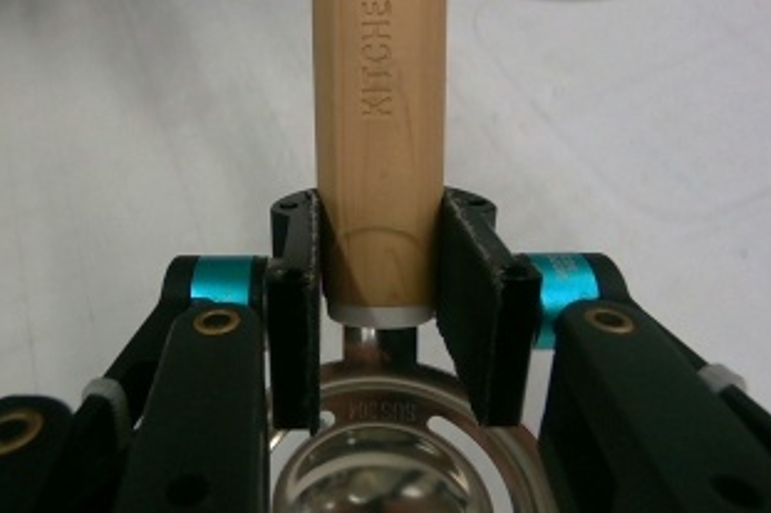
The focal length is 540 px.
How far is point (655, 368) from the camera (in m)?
0.058
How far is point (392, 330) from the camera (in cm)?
9.3
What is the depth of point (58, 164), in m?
0.243
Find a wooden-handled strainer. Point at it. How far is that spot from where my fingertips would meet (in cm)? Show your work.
Where the fingertips would meet: pixel (365, 255), depth ≈ 11.2 cm
Wooden-handled strainer: pixel (380, 105), depth ≈ 9.1 cm
Forward = object depth - fingertip depth = 9.1 - 11.2 = -2.1 cm
Right of the fingertips ≈ 0.1 cm
Down from the fingertips ≈ -2.7 cm
Distance = √(forward² + right² + down²) = √((-2.1)² + 0.1² + (-2.7)²) = 3.4 cm
